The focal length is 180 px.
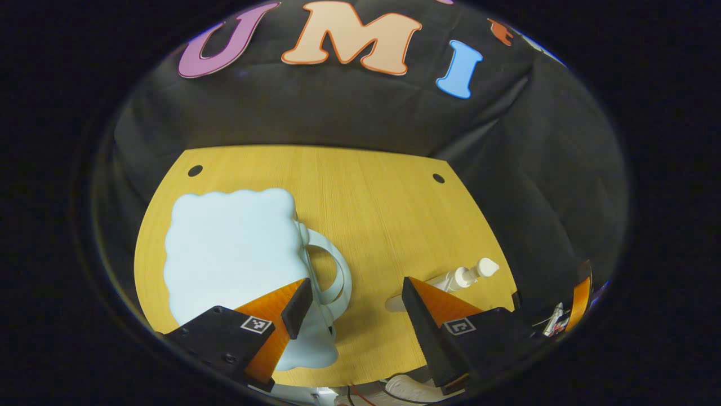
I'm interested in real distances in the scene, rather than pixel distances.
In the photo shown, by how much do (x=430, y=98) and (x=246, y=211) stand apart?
59.9 centimetres

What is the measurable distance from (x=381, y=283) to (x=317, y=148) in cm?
49.6

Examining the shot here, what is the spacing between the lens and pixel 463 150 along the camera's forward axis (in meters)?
0.704

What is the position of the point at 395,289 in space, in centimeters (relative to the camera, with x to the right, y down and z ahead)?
(7.5, 19.9, 34.2)

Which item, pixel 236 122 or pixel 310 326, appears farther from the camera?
pixel 236 122

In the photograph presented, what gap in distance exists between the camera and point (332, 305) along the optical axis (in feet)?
0.633

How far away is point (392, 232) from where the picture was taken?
438 millimetres

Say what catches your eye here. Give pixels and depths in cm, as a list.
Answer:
- wooden table (383, 203): 49.0 cm
- pale blue suitcase (231, 248): 15.9 cm
- white pump bottle (470, 273): 21.9 cm
- white tube (393, 304): 28.2 cm

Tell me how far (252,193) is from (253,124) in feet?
1.195

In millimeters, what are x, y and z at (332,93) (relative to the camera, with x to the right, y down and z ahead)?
(-76, -348, 396)

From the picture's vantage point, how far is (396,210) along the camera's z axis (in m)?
0.487

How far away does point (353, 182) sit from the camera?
50.9 cm

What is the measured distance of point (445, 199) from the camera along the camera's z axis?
586mm

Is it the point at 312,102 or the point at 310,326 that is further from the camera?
the point at 312,102

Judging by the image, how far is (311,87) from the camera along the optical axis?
1.197 ft

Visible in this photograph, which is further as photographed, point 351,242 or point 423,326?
point 351,242

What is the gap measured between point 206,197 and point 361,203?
0.358m

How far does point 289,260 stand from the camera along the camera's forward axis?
0.577 ft
